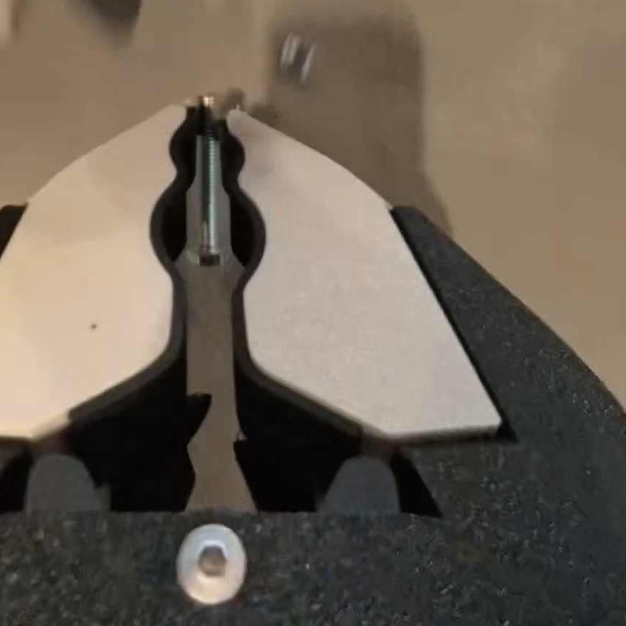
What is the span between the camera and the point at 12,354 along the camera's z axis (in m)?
0.069

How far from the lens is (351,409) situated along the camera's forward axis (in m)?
0.071

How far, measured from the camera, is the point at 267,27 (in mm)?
175

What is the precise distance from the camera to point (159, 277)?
0.080 m

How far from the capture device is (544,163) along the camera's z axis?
0.644 ft

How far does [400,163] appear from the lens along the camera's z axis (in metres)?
0.187

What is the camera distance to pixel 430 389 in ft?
0.244

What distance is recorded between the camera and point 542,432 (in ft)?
0.239
